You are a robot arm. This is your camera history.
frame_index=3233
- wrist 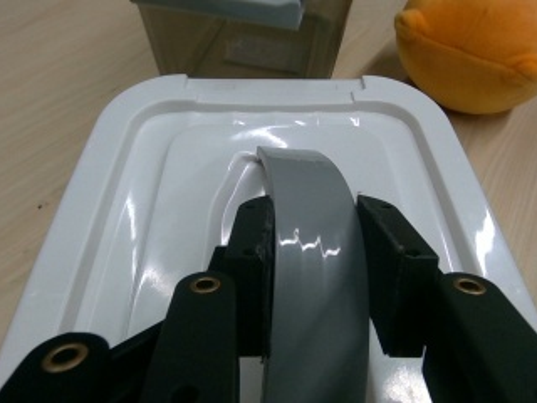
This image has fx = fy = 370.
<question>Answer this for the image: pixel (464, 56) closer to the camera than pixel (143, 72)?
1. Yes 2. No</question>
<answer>1. Yes</answer>
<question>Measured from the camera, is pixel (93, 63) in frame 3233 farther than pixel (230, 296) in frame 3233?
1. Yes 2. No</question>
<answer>1. Yes</answer>
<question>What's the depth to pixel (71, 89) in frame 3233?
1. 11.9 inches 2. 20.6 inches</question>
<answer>1. 11.9 inches</answer>
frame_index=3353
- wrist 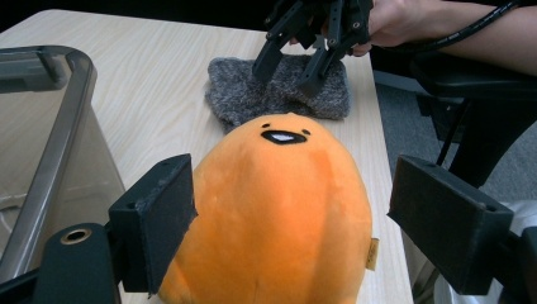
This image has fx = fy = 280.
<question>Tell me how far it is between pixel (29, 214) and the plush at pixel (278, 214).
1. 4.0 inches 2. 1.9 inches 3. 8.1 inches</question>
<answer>1. 4.0 inches</answer>
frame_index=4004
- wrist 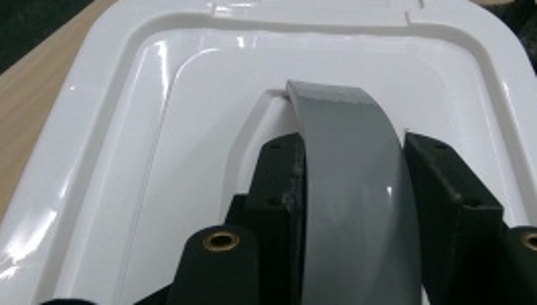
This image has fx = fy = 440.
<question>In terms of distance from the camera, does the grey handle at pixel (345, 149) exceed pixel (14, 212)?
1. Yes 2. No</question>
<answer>2. No</answer>
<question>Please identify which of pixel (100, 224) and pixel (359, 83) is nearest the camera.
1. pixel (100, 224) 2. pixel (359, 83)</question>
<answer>1. pixel (100, 224)</answer>
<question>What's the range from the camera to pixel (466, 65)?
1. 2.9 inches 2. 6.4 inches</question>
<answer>2. 6.4 inches</answer>
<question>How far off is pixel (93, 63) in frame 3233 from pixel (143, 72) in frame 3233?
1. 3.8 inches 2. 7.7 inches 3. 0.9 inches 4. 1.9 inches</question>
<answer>4. 1.9 inches</answer>
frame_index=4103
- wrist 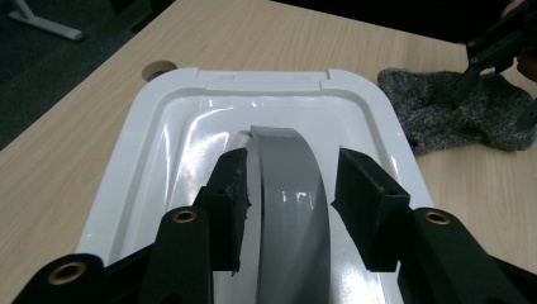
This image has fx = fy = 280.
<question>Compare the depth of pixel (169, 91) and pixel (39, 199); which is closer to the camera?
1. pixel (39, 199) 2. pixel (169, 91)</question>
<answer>2. pixel (169, 91)</answer>
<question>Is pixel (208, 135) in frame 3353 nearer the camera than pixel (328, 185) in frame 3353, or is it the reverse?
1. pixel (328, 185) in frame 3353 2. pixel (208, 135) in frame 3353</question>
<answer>1. pixel (328, 185) in frame 3353</answer>
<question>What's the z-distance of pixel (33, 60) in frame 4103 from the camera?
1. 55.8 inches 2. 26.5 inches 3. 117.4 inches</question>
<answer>1. 55.8 inches</answer>
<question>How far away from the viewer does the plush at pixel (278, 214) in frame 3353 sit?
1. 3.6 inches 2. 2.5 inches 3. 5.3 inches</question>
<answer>3. 5.3 inches</answer>
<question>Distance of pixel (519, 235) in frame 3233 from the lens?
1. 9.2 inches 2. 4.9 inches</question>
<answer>1. 9.2 inches</answer>
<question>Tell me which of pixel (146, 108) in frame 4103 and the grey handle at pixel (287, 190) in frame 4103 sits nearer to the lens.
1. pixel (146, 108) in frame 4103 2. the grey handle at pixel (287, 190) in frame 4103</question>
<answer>2. the grey handle at pixel (287, 190) in frame 4103</answer>
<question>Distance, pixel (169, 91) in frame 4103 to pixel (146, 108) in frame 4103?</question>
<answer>0.7 inches</answer>
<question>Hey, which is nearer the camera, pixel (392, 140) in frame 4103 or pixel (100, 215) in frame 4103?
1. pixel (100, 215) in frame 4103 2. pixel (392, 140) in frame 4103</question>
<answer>1. pixel (100, 215) in frame 4103</answer>
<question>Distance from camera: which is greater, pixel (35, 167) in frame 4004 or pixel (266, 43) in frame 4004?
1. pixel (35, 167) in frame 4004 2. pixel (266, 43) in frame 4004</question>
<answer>2. pixel (266, 43) in frame 4004</answer>
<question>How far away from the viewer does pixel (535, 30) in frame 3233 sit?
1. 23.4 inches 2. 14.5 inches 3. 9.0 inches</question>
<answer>3. 9.0 inches</answer>
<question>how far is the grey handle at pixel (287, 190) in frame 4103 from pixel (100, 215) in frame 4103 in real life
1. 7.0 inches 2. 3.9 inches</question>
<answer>2. 3.9 inches</answer>
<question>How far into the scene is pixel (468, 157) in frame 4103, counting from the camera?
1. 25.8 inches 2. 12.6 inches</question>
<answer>2. 12.6 inches</answer>
